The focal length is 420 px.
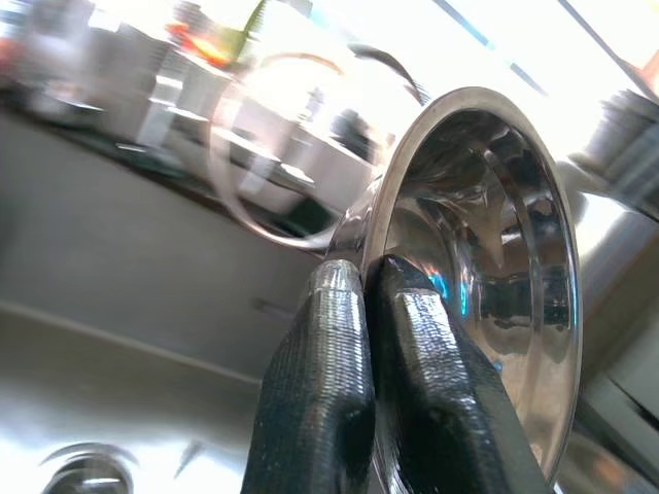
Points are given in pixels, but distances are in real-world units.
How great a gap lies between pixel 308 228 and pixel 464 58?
335mm

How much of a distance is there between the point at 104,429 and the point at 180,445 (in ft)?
0.270

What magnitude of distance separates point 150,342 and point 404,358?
561 millimetres

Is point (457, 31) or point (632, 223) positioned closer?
point (632, 223)

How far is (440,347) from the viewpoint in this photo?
62mm

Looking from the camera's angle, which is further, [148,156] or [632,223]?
[148,156]

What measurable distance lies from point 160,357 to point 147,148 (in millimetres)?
277

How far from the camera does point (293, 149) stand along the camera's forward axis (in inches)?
20.15

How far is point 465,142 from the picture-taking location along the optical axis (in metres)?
0.157

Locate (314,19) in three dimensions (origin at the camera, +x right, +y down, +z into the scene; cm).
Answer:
(-2.3, -28.6, 51.5)

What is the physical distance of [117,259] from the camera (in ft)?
1.635

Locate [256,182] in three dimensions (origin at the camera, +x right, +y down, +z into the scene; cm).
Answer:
(-10.0, -8.2, 54.2)

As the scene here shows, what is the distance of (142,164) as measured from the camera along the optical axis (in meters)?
0.461

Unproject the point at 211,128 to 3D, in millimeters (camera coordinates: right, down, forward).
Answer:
(-137, -132, 461)

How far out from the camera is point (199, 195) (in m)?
0.490

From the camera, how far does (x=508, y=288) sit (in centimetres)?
19.1

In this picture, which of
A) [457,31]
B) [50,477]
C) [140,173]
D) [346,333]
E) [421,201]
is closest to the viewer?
[346,333]

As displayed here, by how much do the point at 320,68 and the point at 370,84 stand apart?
6.4 cm

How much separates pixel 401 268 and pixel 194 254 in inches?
18.59

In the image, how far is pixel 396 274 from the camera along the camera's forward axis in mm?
83

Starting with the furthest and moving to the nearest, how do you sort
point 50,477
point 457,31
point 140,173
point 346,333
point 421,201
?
point 457,31 > point 140,173 > point 50,477 > point 421,201 > point 346,333

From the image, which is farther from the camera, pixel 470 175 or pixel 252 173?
pixel 252 173

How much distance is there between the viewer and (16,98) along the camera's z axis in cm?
41.9
